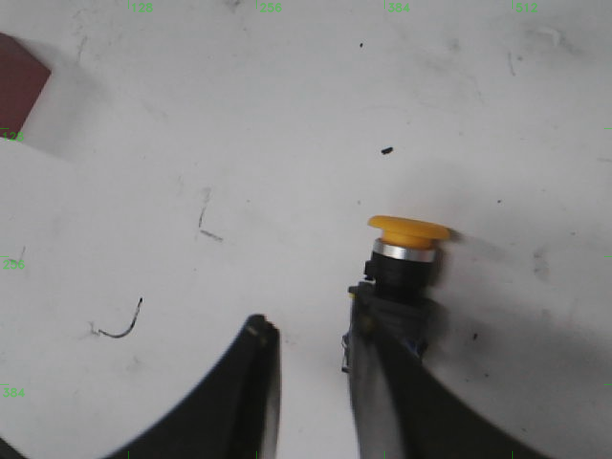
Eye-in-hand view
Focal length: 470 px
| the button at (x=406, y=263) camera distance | 8 inches |
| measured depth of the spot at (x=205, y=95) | 11 inches |
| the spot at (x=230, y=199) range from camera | 11 inches |
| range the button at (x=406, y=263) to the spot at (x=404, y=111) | 3 inches |
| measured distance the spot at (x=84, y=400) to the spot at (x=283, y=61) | 10 inches |
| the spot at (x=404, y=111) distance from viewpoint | 10 inches |
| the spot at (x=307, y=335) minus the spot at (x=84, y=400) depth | -2 inches |
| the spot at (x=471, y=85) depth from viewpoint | 9 inches |
